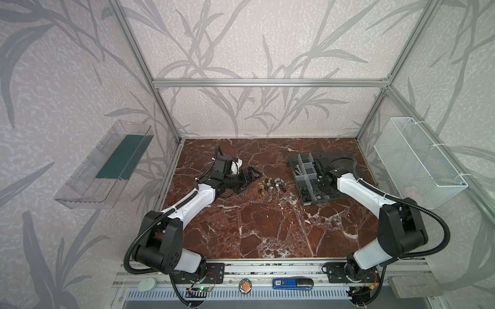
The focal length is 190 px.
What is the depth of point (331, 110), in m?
1.135
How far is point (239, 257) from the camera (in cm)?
79.6
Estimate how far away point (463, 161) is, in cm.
63.9
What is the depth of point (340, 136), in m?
1.284
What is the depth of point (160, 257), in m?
0.429
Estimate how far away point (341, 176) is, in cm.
63.0
